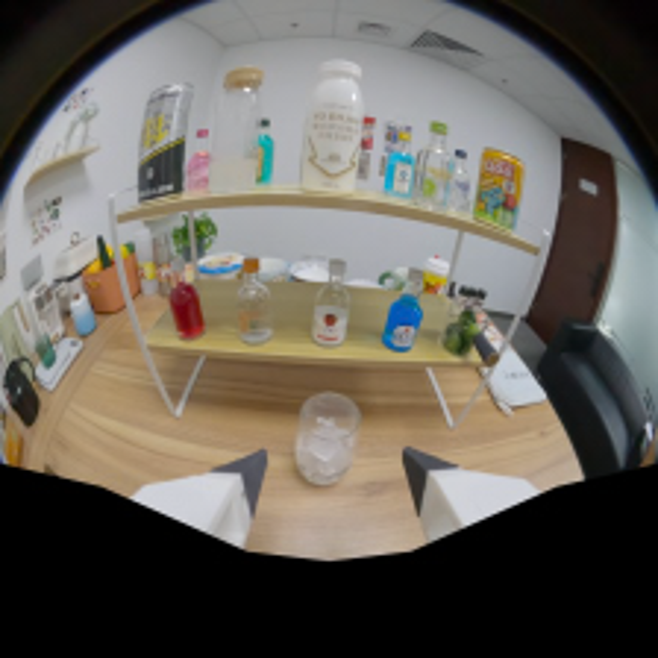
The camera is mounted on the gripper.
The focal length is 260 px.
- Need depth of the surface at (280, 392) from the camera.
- 437 mm.
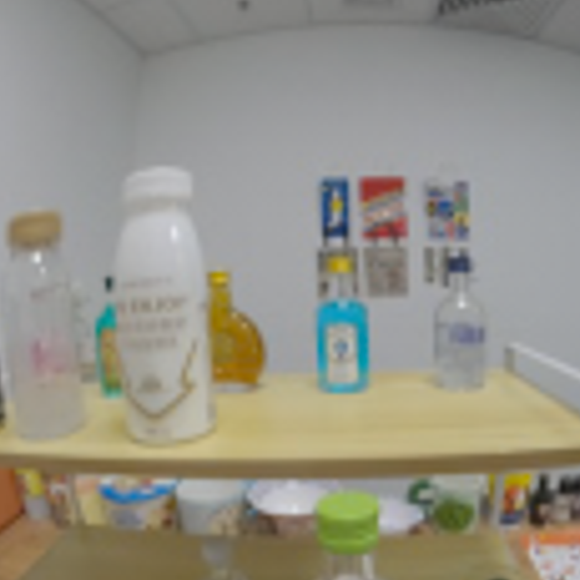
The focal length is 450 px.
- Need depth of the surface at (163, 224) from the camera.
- 222 mm.
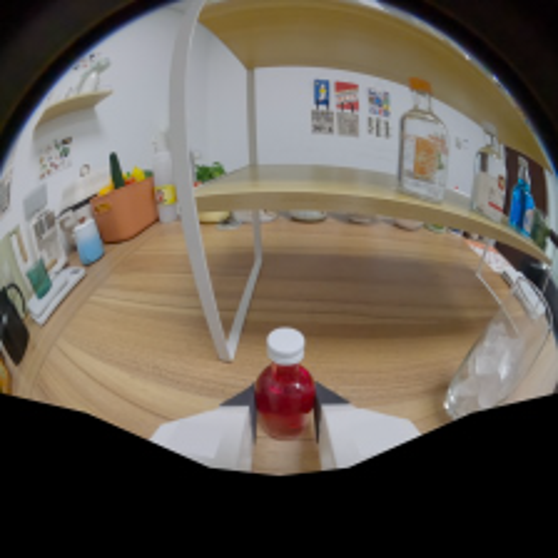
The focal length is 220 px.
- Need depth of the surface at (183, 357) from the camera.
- 203 mm.
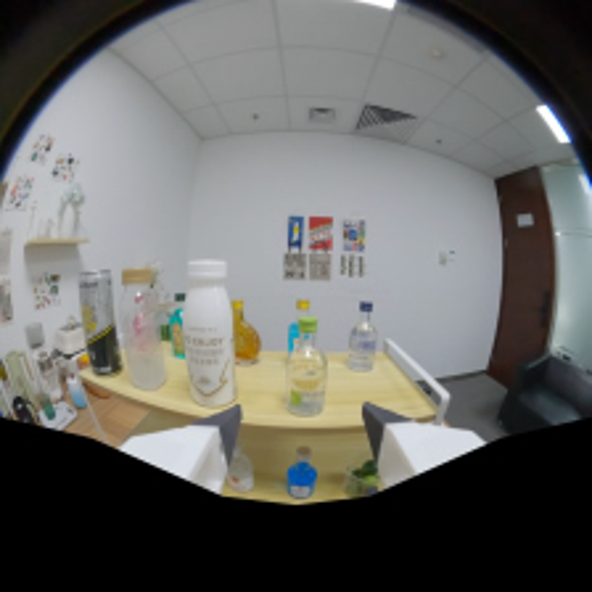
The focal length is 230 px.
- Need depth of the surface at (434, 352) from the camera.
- 2071 mm.
